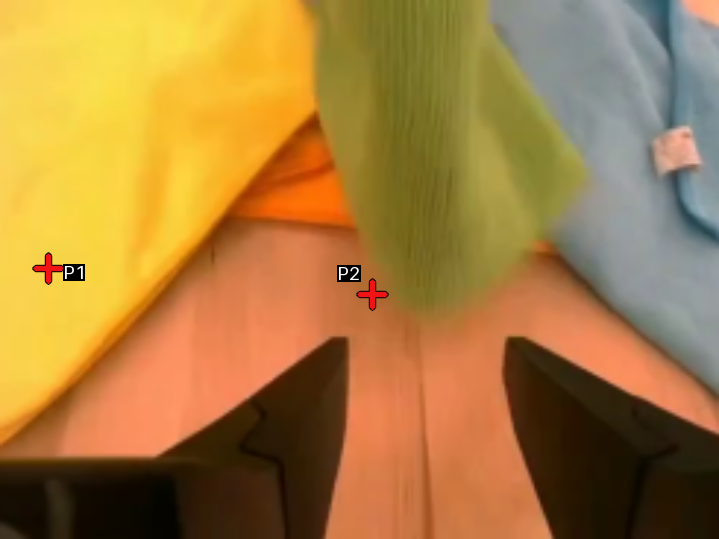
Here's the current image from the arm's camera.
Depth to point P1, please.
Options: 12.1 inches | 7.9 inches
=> 7.9 inches
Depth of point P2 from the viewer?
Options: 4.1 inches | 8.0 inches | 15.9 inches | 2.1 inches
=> 8.0 inches
